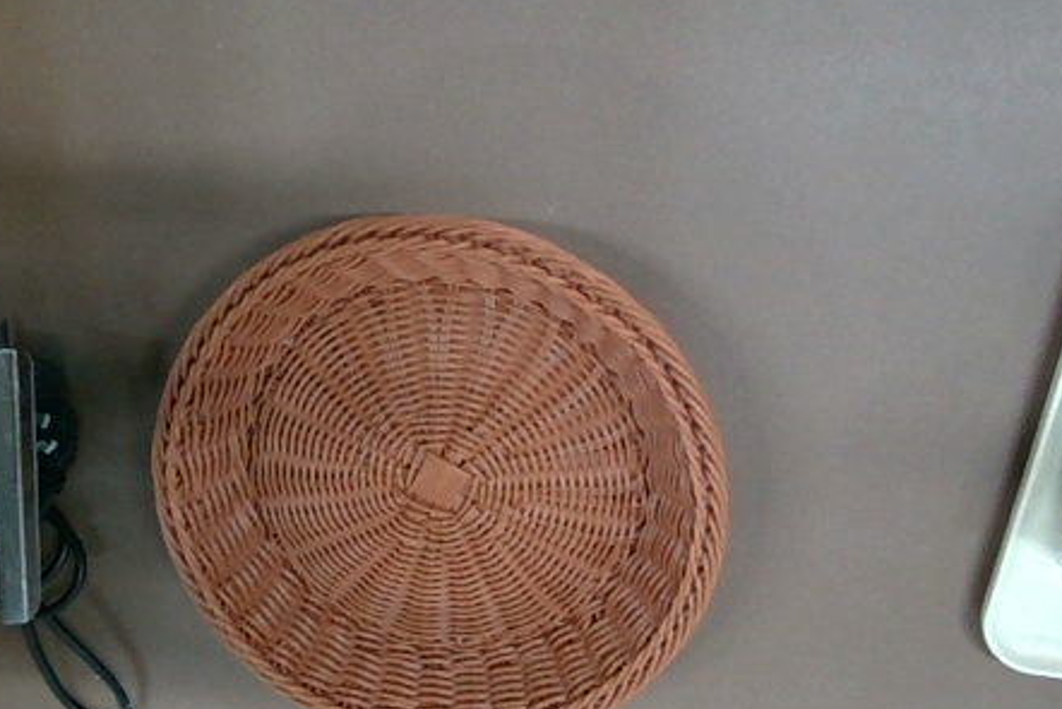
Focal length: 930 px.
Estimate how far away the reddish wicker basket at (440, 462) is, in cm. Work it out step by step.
Real size: about 28.6 cm
Opposite edges: (157, 483), (724, 483)
Size in the image = 724 - 157 = 567 px
Depth = focal length * real size / size in the image = 930 * 28.6 / 567 = 46.9 cm
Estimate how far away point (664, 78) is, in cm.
43.5
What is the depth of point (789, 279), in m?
0.460
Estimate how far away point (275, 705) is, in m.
0.596
